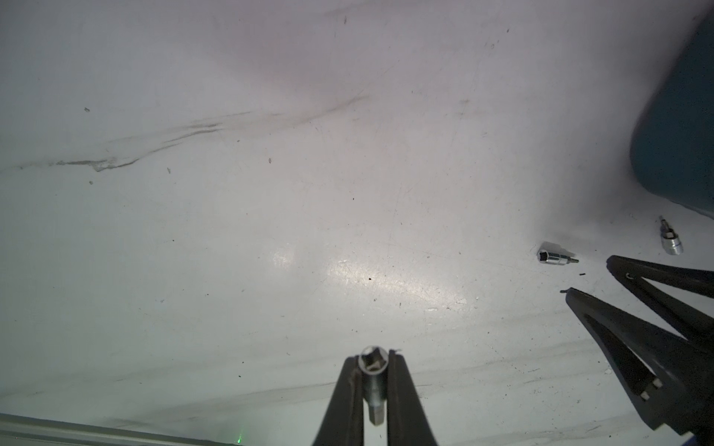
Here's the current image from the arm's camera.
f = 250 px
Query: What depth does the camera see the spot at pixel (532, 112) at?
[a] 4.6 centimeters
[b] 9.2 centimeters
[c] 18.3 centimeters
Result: [c]
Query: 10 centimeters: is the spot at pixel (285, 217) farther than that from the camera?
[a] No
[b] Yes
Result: [b]
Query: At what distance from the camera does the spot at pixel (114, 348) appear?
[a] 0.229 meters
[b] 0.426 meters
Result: [a]
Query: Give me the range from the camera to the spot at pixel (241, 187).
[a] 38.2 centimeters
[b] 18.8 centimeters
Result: [b]
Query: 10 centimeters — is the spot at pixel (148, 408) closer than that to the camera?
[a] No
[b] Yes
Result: [a]
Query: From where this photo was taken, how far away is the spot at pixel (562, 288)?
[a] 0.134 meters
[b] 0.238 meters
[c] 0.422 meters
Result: [b]
